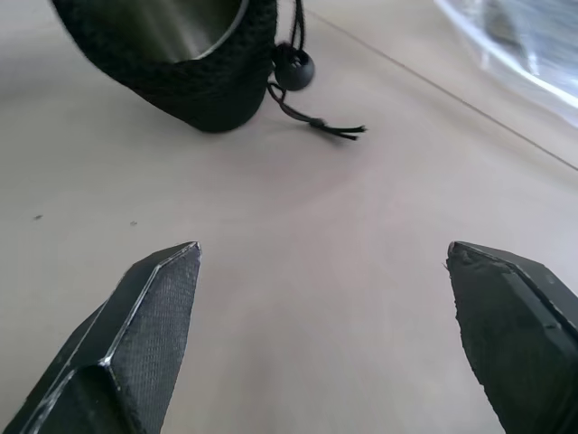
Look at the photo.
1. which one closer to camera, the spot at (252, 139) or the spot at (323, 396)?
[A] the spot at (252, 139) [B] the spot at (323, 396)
[B] the spot at (323, 396)
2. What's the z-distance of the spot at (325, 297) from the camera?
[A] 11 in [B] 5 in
[B] 5 in
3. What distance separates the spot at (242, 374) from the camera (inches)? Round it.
4 in
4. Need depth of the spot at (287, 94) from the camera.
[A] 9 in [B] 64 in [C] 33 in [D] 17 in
[A] 9 in
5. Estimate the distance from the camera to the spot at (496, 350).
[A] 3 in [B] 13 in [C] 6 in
[A] 3 in
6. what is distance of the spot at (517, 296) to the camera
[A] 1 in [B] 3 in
[B] 3 in
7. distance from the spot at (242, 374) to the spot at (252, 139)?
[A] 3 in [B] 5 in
[B] 5 in
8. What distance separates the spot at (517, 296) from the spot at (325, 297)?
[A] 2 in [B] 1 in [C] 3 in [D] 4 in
[C] 3 in
